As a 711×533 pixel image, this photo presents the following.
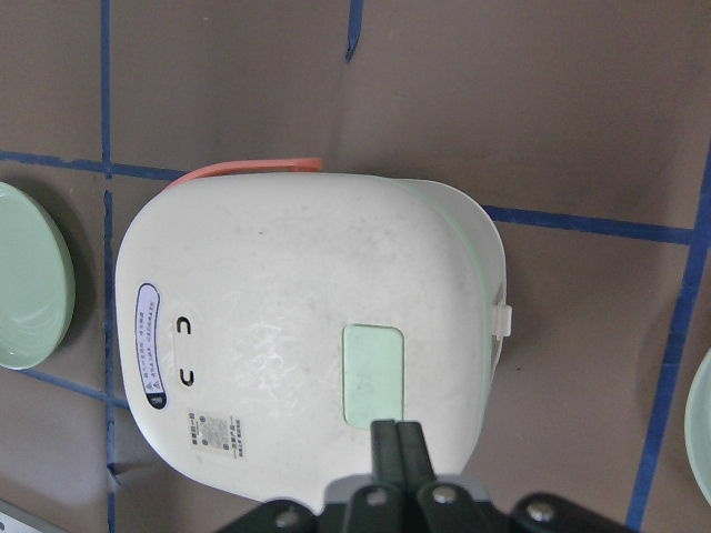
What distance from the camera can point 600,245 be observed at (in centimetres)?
33.9

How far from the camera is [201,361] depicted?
0.238 metres

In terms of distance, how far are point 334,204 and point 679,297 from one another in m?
0.246

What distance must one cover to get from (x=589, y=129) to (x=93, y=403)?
1.750 ft

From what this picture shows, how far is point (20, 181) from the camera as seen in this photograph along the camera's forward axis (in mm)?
537

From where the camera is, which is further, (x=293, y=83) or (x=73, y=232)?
(x=73, y=232)

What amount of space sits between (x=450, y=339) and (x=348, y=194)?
71 mm

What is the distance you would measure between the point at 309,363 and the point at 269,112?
26.2 centimetres

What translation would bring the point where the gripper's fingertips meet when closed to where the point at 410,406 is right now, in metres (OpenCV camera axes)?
(0.009, -0.001, 0.048)

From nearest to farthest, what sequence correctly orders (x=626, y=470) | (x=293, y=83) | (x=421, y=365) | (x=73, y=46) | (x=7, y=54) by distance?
1. (x=421, y=365)
2. (x=626, y=470)
3. (x=293, y=83)
4. (x=73, y=46)
5. (x=7, y=54)

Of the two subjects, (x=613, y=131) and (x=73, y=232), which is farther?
(x=73, y=232)

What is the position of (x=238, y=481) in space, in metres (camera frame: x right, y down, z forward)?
(-0.057, 0.102, 0.246)

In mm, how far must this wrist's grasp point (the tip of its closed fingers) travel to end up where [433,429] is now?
53

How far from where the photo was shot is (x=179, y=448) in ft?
0.830

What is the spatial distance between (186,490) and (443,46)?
0.469 metres

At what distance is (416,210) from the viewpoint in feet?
0.681

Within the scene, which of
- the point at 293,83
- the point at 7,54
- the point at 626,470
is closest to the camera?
the point at 626,470

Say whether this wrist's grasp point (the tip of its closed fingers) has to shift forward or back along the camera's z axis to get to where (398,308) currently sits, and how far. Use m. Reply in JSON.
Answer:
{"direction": "forward", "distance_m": 0.044}

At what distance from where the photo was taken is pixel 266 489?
241mm

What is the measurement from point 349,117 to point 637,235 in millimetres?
216

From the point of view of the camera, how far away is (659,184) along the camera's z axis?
321 mm

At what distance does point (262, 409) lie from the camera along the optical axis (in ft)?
0.754

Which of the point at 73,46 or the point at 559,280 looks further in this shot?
the point at 73,46

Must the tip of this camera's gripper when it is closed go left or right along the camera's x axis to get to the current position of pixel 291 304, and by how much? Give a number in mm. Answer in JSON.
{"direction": "left", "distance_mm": 40}

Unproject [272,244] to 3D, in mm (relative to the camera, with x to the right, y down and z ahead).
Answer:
(-36, -9, 218)

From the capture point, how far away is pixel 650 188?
32.3 cm

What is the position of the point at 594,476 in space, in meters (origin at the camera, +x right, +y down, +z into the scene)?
(0.167, 0.148, 0.362)
